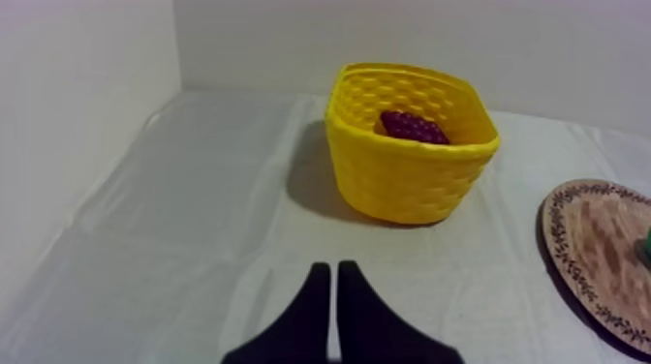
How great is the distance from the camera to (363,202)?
393mm

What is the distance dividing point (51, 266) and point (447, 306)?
41.6cm

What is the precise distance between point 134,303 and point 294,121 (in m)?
0.38

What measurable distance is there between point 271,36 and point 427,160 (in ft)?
1.45

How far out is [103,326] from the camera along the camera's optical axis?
0.923ft

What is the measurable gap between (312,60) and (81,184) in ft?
1.47

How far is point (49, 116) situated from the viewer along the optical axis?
342mm

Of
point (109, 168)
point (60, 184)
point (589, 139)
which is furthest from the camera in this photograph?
point (589, 139)

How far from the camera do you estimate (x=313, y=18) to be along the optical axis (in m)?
0.62

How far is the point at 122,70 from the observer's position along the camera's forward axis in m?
0.49

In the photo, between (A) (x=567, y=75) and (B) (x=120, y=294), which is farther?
(A) (x=567, y=75)

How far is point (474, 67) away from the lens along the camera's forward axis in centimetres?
63.4

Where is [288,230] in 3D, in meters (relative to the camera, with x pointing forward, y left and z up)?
(0.394, 0.039, -0.048)

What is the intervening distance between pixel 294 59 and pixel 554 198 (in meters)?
0.50

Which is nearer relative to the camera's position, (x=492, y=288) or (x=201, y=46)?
(x=492, y=288)

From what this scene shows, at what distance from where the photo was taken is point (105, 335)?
0.901 ft

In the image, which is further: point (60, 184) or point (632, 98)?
point (632, 98)

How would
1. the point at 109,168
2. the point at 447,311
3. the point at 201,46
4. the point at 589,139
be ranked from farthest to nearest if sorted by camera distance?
the point at 201,46 → the point at 589,139 → the point at 109,168 → the point at 447,311

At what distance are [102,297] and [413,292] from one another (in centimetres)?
30.0

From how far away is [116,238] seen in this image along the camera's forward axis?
1.238 feet

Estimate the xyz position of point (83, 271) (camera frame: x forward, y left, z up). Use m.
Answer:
(0.332, 0.257, -0.092)

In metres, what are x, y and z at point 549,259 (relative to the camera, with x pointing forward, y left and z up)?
(0.346, -0.242, -0.080)

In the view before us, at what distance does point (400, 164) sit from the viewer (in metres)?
0.34
